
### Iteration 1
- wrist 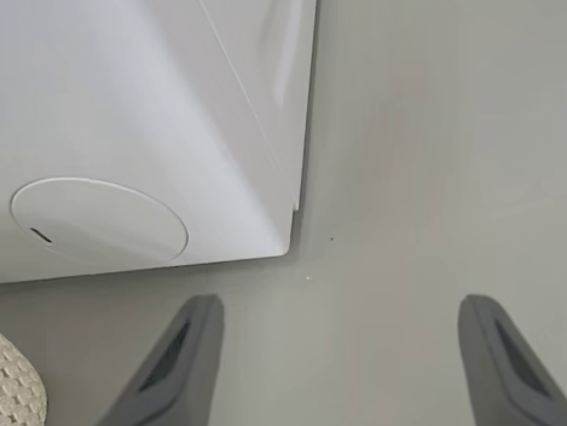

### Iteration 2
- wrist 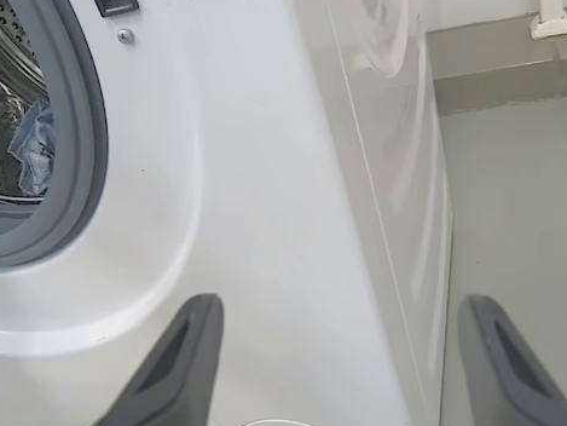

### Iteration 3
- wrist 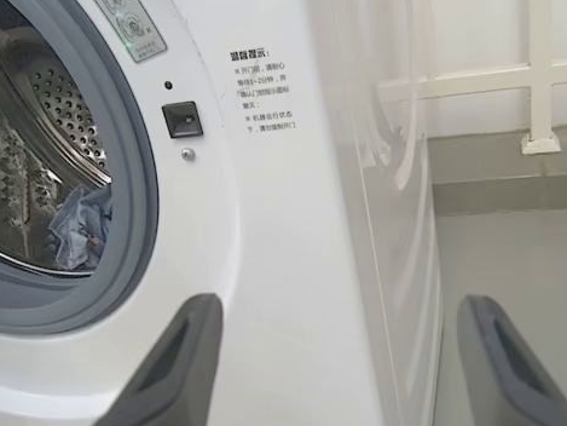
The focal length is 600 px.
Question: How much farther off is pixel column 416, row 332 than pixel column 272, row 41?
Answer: 26.3 cm

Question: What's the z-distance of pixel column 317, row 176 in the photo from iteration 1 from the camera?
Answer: 46.7 cm

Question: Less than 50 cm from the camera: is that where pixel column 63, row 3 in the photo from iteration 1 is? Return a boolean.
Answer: True

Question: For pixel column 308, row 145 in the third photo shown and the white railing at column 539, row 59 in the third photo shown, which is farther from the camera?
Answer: The white railing at column 539, row 59 in the third photo shown

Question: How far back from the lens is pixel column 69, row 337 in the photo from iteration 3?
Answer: 49.1 cm

